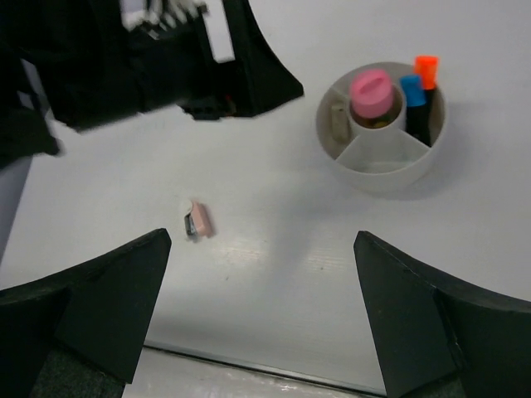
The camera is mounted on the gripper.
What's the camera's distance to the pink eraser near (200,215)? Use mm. 517 mm
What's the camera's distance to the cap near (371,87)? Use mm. 324 mm
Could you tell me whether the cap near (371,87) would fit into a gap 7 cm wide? yep
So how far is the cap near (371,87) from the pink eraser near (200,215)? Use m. 0.320 m
